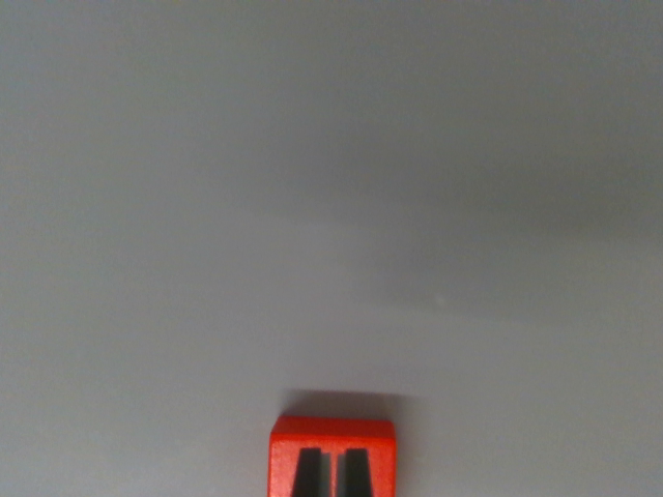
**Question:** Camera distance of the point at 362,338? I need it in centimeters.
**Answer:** 23.7 cm

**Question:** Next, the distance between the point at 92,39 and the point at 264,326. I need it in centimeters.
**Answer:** 12.5 cm

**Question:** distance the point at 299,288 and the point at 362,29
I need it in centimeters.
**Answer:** 9.8 cm

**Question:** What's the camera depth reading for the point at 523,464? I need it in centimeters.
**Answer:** 23.6 cm

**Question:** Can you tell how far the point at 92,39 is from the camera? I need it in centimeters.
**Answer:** 23.8 cm

